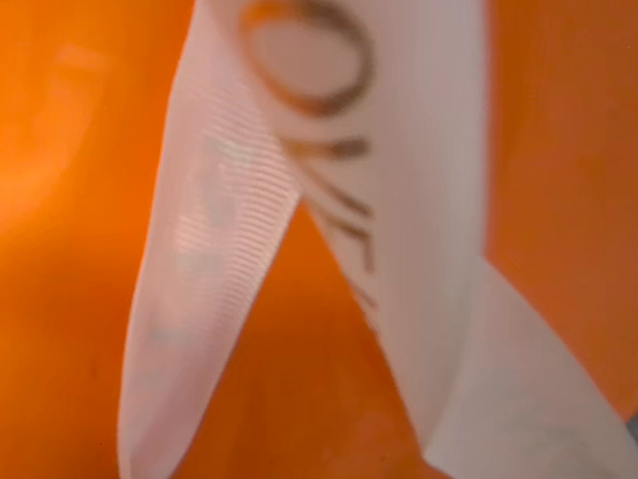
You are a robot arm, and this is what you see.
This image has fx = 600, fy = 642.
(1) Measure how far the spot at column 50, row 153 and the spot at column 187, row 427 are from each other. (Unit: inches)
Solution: 1.9
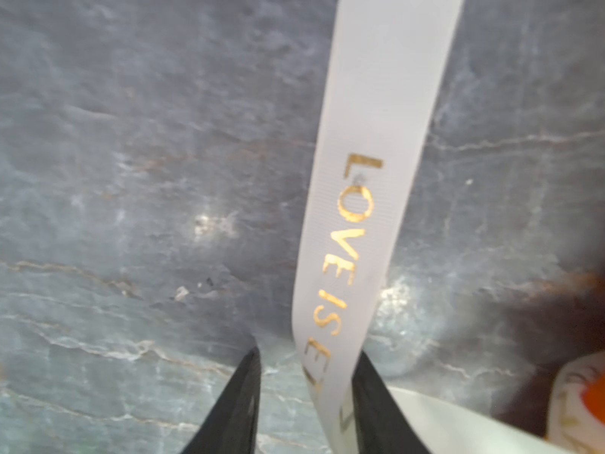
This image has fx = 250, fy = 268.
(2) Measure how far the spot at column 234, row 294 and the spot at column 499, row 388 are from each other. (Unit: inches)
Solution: 4.3
